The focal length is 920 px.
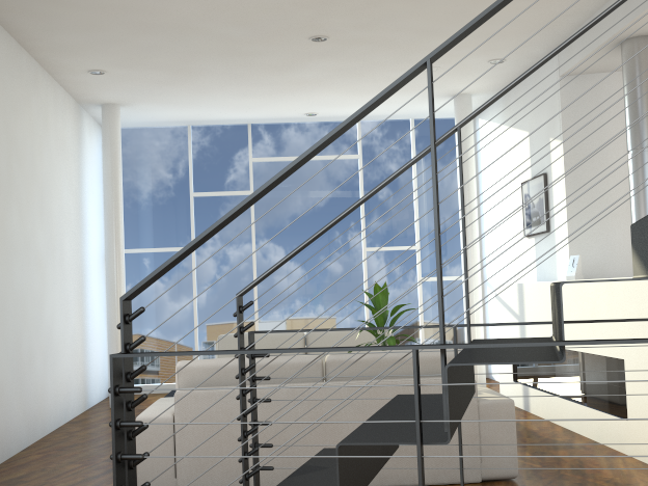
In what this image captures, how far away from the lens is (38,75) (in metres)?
6.01

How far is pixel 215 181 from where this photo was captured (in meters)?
8.39

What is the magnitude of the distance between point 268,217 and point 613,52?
3759 millimetres

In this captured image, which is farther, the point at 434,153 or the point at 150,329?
the point at 150,329

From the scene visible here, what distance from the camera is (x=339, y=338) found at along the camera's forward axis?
6.61 m

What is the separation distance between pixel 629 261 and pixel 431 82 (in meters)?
4.35

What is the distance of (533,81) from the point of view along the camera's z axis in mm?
6679

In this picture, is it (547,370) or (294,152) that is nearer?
(547,370)

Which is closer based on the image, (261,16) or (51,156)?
(261,16)

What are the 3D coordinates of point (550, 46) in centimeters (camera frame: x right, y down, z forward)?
(151, -131, 612)

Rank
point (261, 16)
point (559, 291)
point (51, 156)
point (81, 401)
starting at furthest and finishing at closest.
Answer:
point (81, 401) > point (51, 156) > point (261, 16) > point (559, 291)

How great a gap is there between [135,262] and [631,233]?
6155 millimetres

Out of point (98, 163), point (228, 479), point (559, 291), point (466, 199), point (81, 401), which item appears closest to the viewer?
point (559, 291)

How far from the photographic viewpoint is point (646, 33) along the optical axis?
514 cm

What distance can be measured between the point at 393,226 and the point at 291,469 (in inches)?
190

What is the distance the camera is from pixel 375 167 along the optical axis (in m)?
8.50

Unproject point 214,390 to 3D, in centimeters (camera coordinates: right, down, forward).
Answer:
(-46, 62, 385)

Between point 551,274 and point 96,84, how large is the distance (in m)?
3.52

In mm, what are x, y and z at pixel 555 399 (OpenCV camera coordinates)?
(1368, 925, 5454)

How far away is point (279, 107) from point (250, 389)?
5.04 m

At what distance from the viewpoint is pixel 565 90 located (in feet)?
20.0

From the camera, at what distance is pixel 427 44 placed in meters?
5.94

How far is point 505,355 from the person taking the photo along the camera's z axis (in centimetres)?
213
